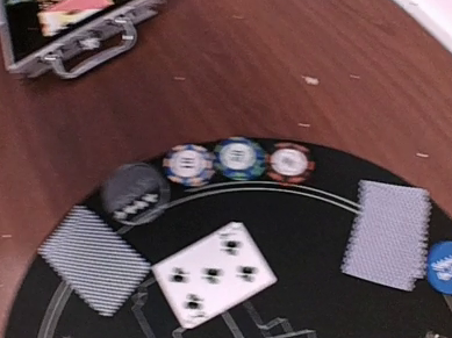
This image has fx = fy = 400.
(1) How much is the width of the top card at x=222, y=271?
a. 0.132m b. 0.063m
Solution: b
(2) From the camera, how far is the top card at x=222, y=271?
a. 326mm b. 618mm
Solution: a
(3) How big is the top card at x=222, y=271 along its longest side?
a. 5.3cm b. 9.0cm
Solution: b
